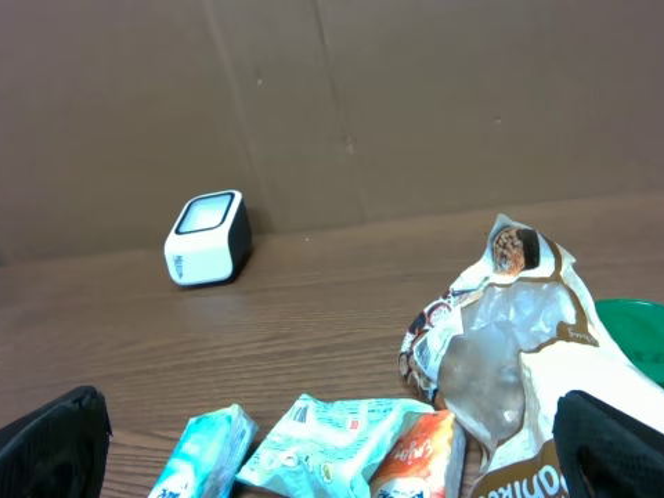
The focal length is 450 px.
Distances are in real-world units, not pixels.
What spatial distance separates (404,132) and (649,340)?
0.414 metres

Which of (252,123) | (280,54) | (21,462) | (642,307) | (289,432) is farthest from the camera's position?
(252,123)

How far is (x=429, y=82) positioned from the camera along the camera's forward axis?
0.542 m

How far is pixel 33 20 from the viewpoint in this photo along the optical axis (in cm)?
64.3

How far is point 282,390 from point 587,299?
243 millimetres

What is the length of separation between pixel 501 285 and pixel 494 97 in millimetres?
325

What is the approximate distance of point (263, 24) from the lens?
56.0 cm

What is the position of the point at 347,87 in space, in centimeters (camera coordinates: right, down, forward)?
(2.1, -20.5, 56.9)

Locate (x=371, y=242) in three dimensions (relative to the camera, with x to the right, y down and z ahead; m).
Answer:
(0.052, -0.008, 0.584)

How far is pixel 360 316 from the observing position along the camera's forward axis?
445mm

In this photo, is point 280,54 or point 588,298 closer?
point 588,298

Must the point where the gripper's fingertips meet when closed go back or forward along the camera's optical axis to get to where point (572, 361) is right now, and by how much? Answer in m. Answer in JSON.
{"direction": "forward", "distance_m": 0.105}

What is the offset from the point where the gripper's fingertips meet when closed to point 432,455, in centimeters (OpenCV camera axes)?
(5.4, 8.1, 15.4)

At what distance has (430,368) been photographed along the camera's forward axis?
297mm

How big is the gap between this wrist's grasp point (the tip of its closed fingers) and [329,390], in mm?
279

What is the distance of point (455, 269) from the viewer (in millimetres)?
479

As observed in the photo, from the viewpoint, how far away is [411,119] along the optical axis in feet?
1.861

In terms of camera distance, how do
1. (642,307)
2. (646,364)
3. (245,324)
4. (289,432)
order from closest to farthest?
(646,364) → (642,307) → (289,432) → (245,324)

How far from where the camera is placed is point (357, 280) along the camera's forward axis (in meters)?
0.509

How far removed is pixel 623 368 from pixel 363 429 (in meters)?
0.142

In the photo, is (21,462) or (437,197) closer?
(21,462)

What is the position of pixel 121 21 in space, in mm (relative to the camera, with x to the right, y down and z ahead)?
(-285, -308, 608)

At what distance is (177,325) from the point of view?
513mm

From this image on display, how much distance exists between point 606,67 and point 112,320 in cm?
65.3

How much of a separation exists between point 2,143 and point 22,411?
54.1 centimetres

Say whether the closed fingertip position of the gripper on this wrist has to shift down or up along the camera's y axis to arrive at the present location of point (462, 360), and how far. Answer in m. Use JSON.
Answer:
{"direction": "down", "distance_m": 0.033}

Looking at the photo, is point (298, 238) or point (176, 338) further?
point (298, 238)
